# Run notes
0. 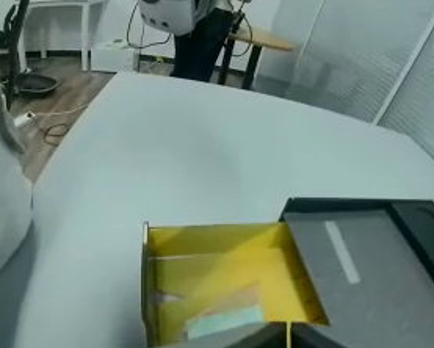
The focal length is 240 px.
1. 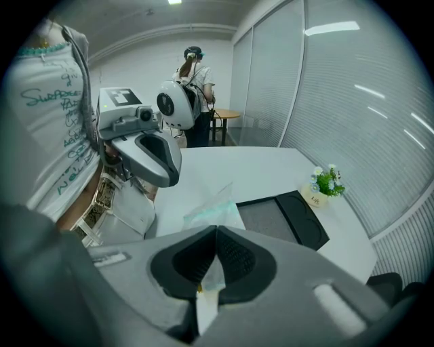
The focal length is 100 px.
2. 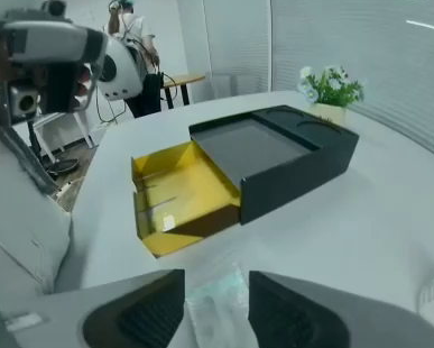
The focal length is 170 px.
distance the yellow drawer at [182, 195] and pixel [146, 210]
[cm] 6.3
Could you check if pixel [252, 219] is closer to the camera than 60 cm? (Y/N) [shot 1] Y
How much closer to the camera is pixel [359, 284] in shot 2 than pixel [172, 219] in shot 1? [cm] 16.9
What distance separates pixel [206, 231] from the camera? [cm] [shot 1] 9.3
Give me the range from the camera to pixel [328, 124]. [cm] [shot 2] 29.1
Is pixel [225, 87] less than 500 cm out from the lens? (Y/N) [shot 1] Y
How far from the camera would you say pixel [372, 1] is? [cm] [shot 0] 100.2
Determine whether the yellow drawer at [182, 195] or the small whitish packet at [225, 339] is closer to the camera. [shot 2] small whitish packet
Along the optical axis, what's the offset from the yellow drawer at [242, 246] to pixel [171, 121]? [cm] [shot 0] 20.1
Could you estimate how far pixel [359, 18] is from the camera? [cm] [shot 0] 110.3
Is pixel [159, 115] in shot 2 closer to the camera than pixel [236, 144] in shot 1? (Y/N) Y
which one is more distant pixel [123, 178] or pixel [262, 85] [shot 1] pixel [262, 85]
